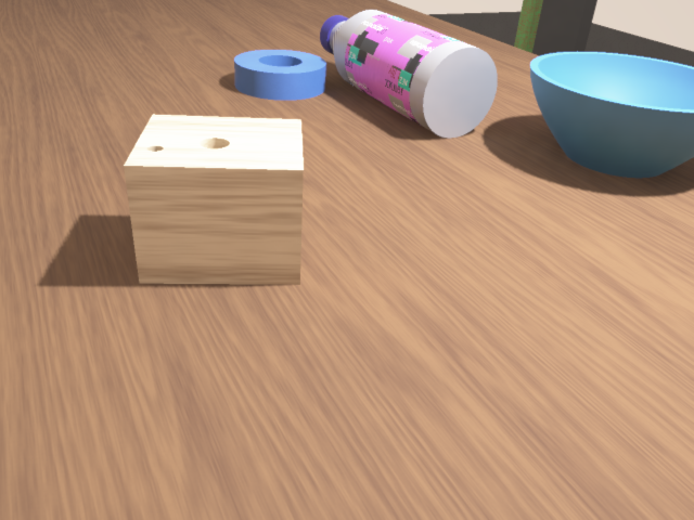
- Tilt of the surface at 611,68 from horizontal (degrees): 69
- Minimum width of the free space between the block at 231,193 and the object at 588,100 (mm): 154
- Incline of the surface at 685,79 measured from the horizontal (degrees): 72
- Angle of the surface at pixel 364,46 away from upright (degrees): 27
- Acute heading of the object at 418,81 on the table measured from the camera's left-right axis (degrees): 61
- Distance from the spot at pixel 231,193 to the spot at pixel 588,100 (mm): 203
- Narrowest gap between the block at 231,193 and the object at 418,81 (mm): 129
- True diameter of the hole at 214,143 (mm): 11
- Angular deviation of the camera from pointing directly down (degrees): 58
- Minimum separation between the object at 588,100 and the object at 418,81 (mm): 21
